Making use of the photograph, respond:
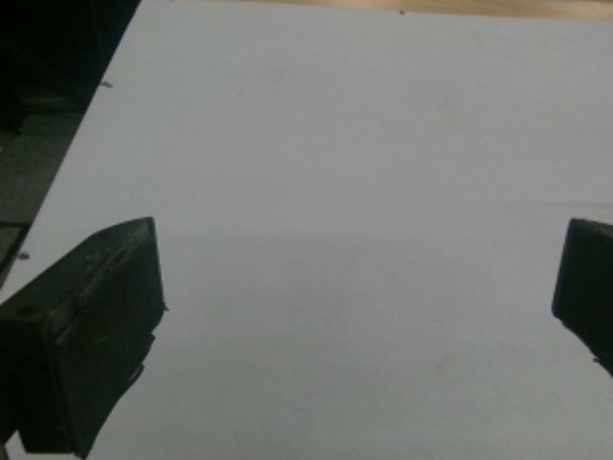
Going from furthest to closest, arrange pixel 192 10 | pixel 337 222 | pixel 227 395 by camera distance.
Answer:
pixel 192 10, pixel 337 222, pixel 227 395

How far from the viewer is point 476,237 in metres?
0.19

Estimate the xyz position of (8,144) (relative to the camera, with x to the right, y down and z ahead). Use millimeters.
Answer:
(-827, -238, 1204)

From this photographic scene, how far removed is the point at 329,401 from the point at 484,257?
0.302 ft

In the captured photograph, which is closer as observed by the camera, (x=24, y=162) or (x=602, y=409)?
(x=602, y=409)

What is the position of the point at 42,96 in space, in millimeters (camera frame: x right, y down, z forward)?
(-747, -378, 1226)

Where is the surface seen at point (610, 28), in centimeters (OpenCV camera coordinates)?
(25.4, -16.8, 35.4)

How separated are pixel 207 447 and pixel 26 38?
4.194 ft

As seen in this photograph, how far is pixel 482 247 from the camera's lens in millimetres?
186

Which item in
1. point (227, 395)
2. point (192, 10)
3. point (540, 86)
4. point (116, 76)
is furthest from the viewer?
point (192, 10)

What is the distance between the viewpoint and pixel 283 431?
0.430 feet

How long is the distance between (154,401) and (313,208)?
0.330 feet

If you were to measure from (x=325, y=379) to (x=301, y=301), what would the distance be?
0.03m

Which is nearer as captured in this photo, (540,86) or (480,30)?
(540,86)

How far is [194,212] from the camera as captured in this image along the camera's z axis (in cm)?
18.8

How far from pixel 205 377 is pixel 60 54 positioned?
1255mm

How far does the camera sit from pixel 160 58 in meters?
0.27

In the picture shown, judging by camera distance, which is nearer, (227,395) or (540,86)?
(227,395)

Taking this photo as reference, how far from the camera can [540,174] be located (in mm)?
222

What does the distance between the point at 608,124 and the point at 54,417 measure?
0.31 meters

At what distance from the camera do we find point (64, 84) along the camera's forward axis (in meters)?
1.14

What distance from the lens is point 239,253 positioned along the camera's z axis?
0.574 feet

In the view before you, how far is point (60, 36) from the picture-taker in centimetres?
108.2
